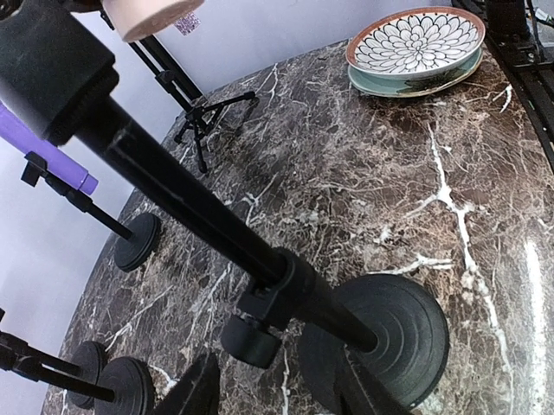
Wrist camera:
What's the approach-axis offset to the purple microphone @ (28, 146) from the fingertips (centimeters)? 22.5 cm
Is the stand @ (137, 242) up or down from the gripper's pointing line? Down
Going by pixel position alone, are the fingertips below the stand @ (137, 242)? Yes
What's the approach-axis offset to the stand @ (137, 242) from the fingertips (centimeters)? 31.4 cm
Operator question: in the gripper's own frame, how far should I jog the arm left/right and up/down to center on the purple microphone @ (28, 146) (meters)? Left: 0.308 m, then up: 0.044 m
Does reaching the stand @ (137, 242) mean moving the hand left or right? Left
